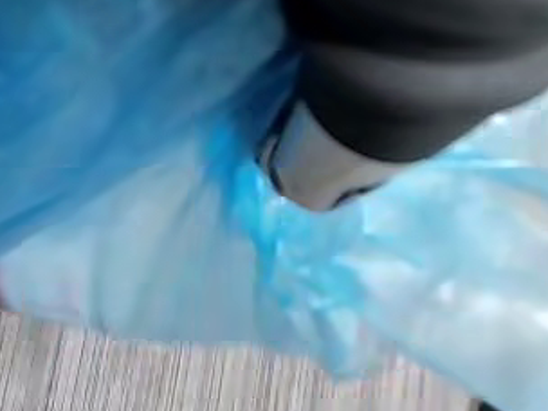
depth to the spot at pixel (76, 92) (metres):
0.079
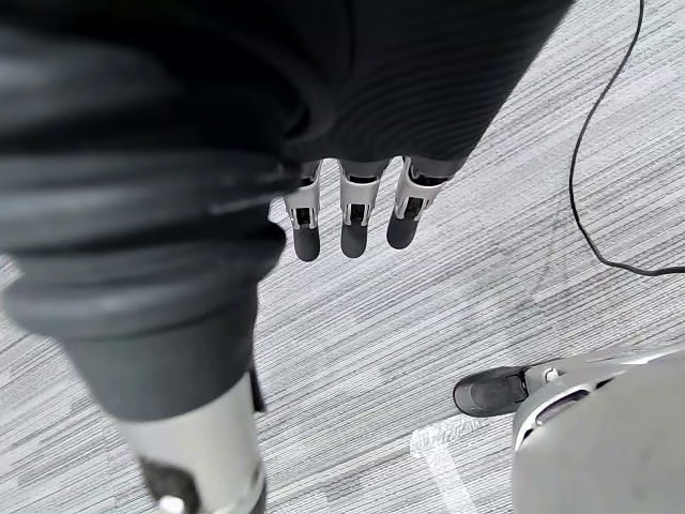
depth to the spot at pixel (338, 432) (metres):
0.579
